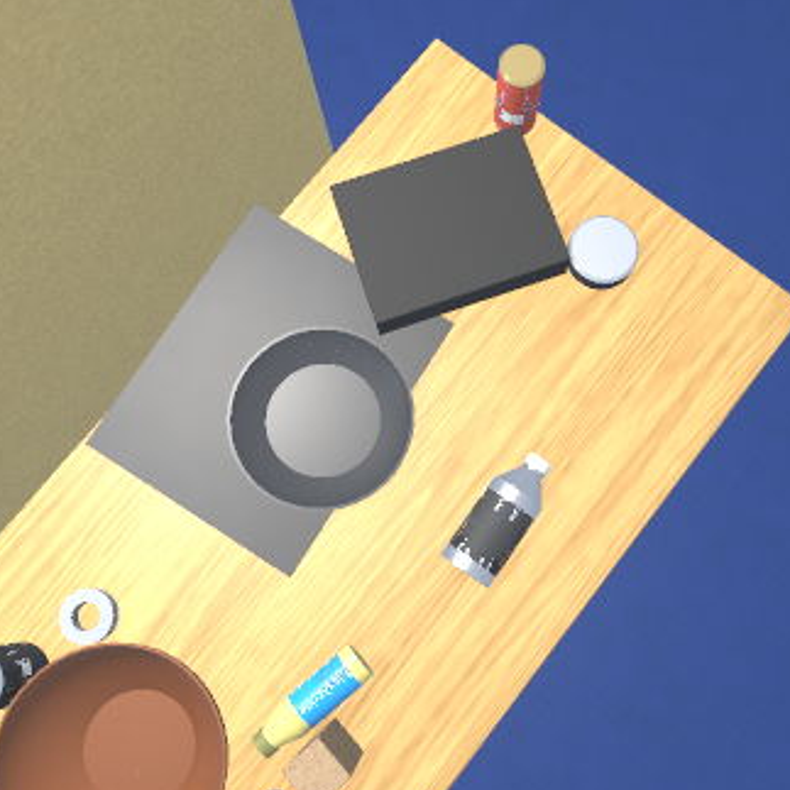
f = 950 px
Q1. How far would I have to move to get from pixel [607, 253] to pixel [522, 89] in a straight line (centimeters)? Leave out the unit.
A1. 21.4

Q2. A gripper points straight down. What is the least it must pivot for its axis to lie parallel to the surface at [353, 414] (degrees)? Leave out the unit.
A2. 90

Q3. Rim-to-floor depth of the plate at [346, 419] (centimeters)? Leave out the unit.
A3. 2.2

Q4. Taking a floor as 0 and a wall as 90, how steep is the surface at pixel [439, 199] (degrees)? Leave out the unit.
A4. 0

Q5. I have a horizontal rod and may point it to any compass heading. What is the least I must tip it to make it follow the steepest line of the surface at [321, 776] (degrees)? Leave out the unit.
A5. 0

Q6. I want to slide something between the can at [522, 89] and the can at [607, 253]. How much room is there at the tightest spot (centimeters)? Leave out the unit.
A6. 14.1

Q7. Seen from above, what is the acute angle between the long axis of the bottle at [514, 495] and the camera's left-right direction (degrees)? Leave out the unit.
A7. 54

